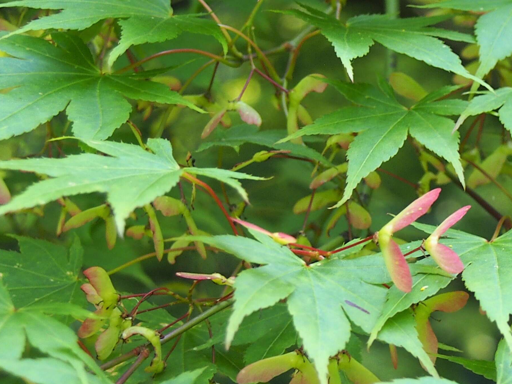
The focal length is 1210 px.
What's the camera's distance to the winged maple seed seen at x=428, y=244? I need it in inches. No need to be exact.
~9 in
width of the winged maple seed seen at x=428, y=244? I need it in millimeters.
~17 mm
